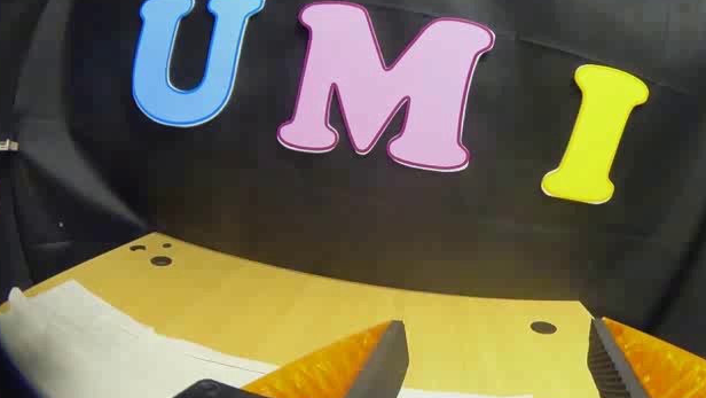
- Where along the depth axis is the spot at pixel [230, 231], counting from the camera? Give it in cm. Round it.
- Close to 72 cm.
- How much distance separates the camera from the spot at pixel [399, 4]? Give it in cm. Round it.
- The camera is 52 cm from the spot at pixel [399, 4].
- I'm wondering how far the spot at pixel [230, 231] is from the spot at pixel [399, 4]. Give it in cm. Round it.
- I'd say 56 cm.
